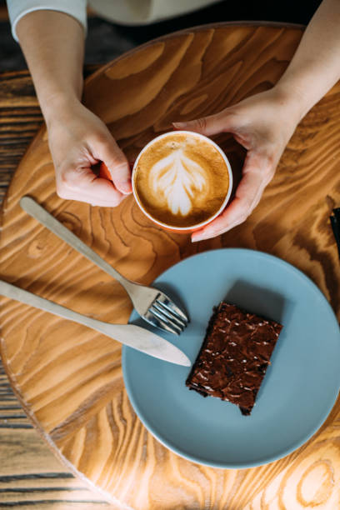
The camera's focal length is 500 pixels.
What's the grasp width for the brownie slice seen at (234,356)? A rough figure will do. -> Maybe 6 cm.
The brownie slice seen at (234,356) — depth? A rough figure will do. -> Somewhere near 45 cm.
